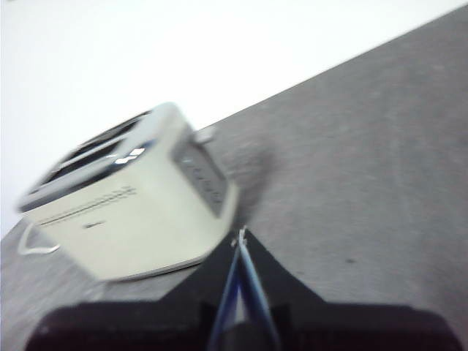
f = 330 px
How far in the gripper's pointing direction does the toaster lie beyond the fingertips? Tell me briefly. It's 8.9 inches.
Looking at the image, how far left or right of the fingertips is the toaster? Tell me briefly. 4.4 inches left.
